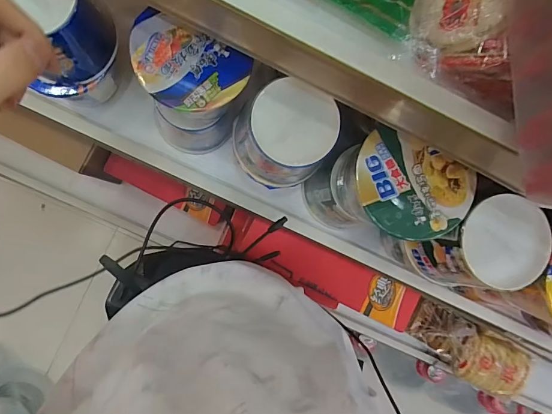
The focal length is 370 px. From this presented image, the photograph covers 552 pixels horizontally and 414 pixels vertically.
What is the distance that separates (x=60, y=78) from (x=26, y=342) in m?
1.271

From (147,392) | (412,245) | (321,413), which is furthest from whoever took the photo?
(412,245)

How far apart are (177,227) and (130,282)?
53.0 cm

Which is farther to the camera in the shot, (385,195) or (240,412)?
(385,195)

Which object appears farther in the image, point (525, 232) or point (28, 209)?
point (28, 209)

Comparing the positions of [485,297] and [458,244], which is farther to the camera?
[485,297]

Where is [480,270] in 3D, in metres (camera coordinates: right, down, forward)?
(0.238, 0.075, 0.444)

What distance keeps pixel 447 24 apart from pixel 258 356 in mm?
337

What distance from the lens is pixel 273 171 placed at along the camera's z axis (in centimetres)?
52.0

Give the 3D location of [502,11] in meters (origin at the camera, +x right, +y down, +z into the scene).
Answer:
(0.180, -0.156, 0.304)

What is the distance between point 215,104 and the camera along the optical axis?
409 millimetres

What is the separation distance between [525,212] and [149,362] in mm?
447

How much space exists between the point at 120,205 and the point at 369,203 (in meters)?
0.738

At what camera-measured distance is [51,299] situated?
137.7cm

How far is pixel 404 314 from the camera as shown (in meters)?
0.700

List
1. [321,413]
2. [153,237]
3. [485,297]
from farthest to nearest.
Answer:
[153,237]
[485,297]
[321,413]

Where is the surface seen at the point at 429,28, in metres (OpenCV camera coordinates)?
(0.137, -0.160, 0.338)

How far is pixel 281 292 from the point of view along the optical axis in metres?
0.448

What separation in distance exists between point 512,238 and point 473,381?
28.21 inches

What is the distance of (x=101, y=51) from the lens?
48.0cm

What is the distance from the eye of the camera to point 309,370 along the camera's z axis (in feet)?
1.109

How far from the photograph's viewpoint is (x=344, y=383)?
321 millimetres

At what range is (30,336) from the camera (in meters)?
1.335
